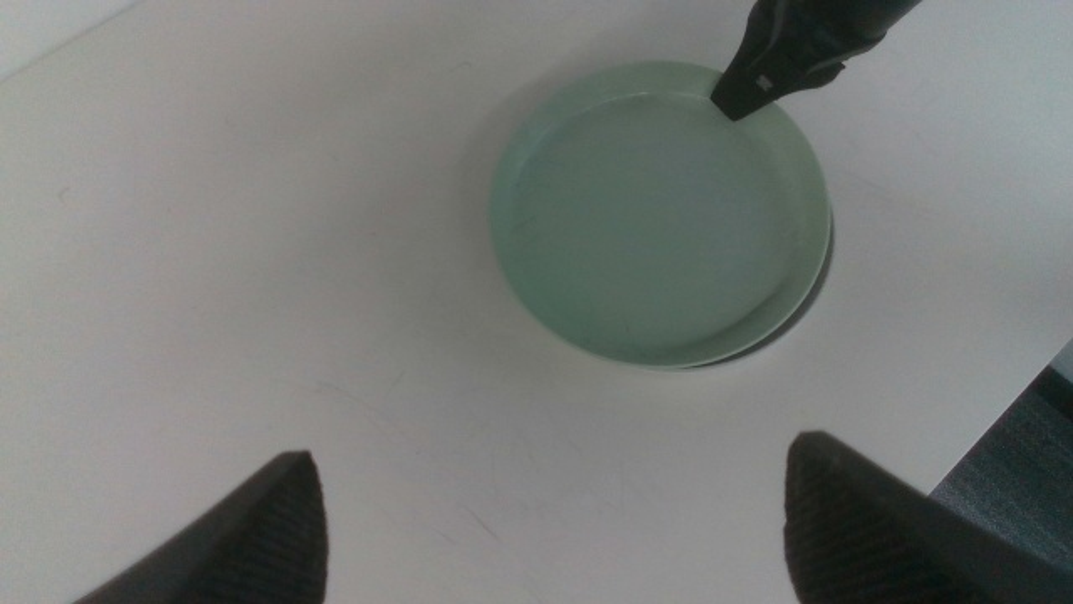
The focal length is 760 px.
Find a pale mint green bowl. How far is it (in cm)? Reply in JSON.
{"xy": [653, 212], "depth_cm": 45.8}
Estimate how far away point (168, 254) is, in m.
0.470
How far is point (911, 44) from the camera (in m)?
0.508
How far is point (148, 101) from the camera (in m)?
0.527
